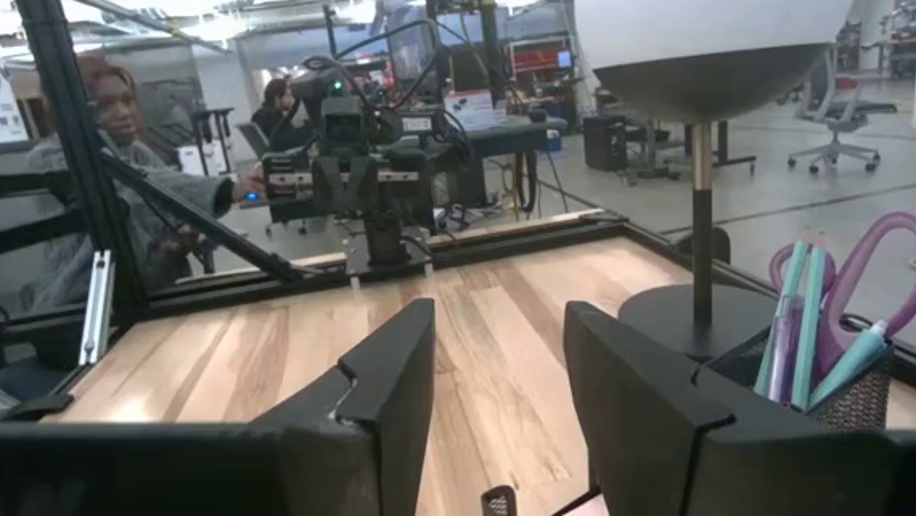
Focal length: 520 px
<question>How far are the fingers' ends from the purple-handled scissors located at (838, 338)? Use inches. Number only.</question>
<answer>10.3</answer>
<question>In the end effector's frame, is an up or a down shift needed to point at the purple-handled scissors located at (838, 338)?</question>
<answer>down</answer>
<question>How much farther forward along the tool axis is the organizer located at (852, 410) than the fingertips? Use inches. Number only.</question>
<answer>4.5</answer>
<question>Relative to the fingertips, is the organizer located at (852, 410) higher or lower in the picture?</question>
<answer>lower</answer>
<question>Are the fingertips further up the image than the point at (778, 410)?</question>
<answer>yes</answer>
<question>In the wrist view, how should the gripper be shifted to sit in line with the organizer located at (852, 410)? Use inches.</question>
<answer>right: 7.5, then down: 4.7</answer>
